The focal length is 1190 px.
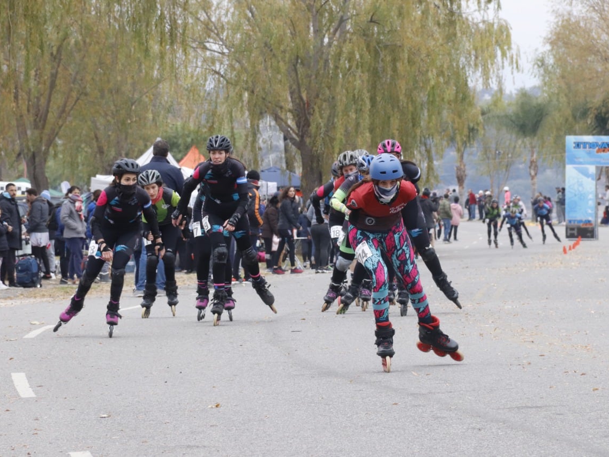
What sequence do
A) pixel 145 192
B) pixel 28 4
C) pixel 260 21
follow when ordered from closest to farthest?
1. pixel 145 192
2. pixel 28 4
3. pixel 260 21

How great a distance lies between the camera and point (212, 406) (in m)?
7.77

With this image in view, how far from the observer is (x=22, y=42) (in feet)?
56.9

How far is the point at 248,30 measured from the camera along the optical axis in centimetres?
2975

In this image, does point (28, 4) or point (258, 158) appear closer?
point (28, 4)

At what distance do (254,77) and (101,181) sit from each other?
477 centimetres

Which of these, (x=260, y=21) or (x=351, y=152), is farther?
(x=260, y=21)

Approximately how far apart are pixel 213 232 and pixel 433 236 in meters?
21.6

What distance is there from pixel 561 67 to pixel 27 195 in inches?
1718

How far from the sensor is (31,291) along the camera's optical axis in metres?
20.1

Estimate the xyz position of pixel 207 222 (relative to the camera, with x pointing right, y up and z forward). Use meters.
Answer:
(-1.08, 0.07, 13.26)

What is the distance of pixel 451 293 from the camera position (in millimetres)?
13144

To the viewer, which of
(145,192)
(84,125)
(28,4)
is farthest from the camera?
(84,125)

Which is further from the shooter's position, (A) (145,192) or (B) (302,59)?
(B) (302,59)

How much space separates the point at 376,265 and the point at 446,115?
23.7 metres

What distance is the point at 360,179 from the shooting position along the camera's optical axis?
12.8m

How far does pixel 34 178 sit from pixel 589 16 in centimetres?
3204

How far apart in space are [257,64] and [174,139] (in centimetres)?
4333

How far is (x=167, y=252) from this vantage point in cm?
1462

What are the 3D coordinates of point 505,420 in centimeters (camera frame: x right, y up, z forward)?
(120, -114, 704)

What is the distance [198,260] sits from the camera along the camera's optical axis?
13.7 metres

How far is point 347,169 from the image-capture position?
1377 cm

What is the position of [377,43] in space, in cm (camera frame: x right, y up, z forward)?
(184, 465, 2975)
